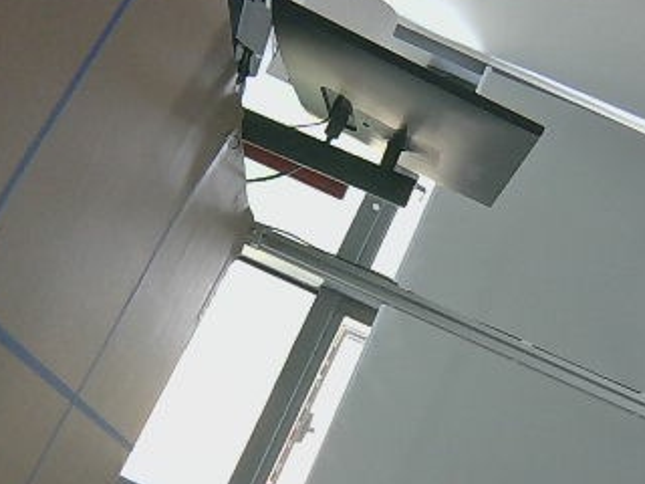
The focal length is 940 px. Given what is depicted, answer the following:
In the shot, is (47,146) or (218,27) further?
(218,27)

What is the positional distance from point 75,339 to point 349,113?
0.489m

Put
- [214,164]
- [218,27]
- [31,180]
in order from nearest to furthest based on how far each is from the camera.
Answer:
[31,180] < [218,27] < [214,164]

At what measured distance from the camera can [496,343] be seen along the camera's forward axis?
4.932 feet

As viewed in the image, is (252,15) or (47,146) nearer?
(47,146)

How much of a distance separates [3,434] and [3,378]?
8.5 centimetres

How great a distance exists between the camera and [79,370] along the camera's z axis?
3.343 ft

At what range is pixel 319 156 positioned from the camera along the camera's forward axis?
4.223 feet

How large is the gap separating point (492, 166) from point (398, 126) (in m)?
0.130

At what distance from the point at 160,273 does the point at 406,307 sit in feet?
1.605

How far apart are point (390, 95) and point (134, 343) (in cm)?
43.5

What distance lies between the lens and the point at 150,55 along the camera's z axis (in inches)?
33.20

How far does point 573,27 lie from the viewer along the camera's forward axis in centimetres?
282.1

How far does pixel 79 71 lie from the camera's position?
726 millimetres

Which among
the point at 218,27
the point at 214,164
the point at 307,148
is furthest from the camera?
the point at 307,148

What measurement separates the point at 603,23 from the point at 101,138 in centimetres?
224.5

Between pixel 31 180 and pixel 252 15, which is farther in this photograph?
pixel 252 15

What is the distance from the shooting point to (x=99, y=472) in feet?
4.199

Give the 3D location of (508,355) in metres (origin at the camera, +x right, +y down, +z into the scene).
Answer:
(0.304, 0.185, 1.504)

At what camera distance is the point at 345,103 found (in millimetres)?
1219

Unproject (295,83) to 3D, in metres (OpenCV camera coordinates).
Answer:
(-0.034, -0.206, 1.263)

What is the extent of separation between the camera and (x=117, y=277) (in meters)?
1.010

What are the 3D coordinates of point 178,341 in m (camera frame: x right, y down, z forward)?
(-0.213, 0.149, 1.404)
